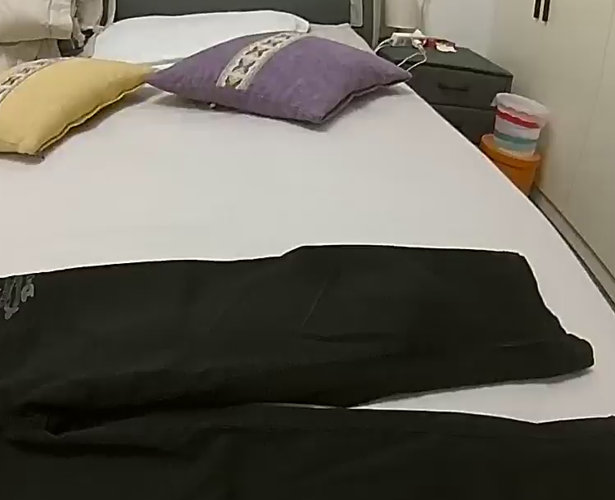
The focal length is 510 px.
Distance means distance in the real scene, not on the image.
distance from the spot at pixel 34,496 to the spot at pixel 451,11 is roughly 241.4 cm
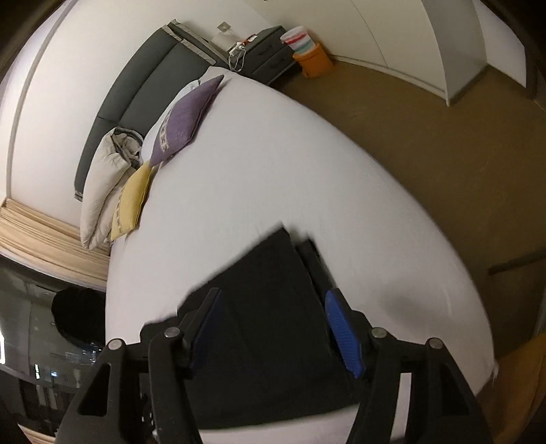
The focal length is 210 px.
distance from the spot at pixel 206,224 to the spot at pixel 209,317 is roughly 34.8 cm
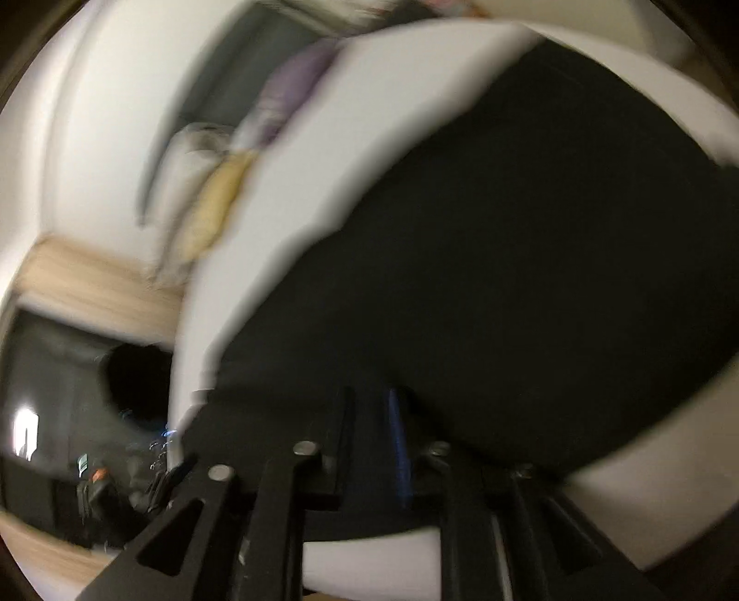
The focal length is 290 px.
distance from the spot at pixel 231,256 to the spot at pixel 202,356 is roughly 26.8 cm
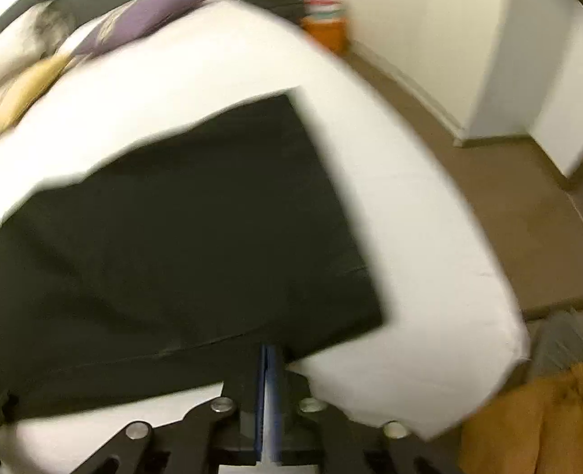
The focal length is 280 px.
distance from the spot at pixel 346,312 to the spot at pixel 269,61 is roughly 32.7 cm
